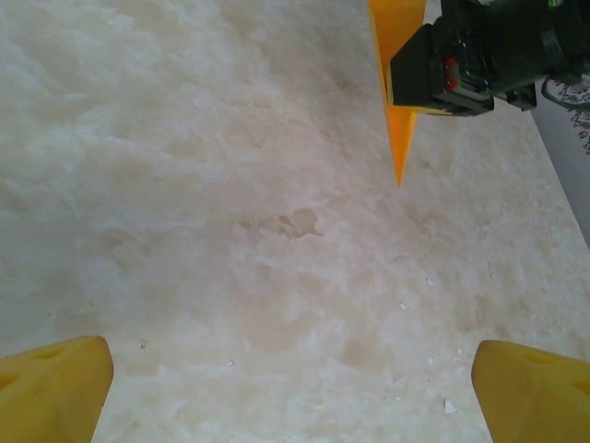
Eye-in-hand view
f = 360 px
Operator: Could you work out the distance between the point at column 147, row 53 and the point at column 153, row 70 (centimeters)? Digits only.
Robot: 1.7
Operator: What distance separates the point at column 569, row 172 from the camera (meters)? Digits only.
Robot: 0.689
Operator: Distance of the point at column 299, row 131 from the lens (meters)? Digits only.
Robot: 0.350
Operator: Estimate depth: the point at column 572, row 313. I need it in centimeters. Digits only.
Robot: 50.7
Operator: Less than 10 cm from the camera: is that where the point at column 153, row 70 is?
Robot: No
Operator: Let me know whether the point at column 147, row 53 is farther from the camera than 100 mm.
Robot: Yes
